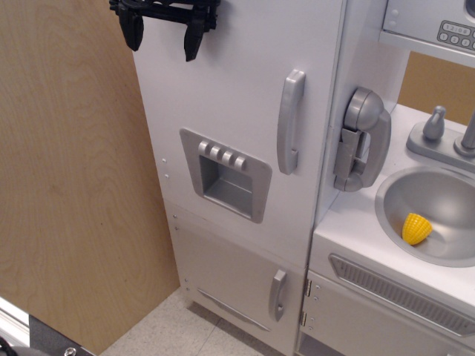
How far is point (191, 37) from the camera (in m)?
0.431
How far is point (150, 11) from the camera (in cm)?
42.6
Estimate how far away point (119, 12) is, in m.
0.421
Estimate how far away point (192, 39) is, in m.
0.433
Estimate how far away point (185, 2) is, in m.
0.407
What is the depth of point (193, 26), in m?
0.420
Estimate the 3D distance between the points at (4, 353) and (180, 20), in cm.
31.3
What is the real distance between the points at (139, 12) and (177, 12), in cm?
3.7
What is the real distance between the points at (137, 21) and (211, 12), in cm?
7.7
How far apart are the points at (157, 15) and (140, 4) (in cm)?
1.9
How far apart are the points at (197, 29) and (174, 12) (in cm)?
2.7
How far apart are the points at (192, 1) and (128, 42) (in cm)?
8.3
